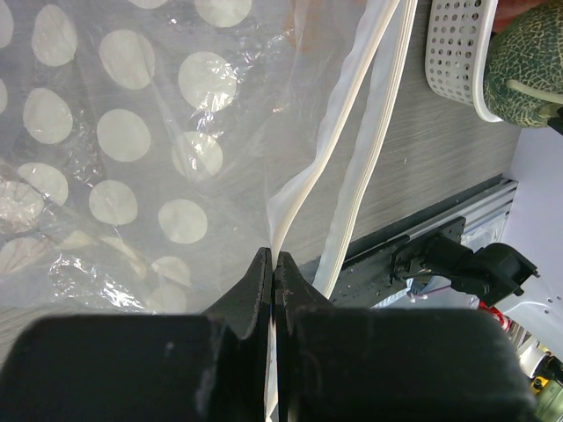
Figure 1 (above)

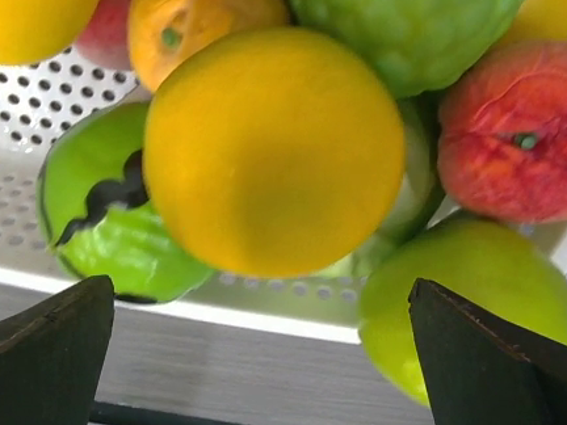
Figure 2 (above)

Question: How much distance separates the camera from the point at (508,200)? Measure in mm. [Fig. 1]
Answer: 746

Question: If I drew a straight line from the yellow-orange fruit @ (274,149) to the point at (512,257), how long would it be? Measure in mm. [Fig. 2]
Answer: 89

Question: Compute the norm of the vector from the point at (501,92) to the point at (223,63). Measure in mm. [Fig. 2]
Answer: 90

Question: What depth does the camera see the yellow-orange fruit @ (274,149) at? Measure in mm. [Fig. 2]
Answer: 137

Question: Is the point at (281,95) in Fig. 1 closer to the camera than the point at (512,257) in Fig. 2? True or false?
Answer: False

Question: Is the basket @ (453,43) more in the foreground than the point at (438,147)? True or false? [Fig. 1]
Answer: True

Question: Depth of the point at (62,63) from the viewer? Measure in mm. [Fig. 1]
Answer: 229

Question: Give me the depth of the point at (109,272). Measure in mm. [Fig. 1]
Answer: 295

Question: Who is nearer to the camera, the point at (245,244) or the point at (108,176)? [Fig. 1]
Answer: point at (108,176)

